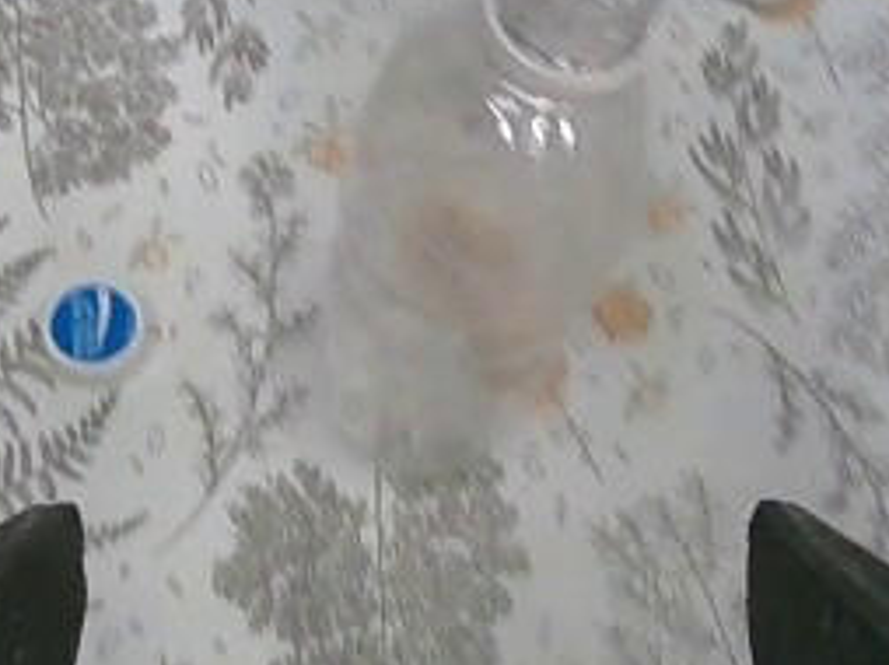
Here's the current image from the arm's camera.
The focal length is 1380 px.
breadth of the blue bottle cap (m):
0.03
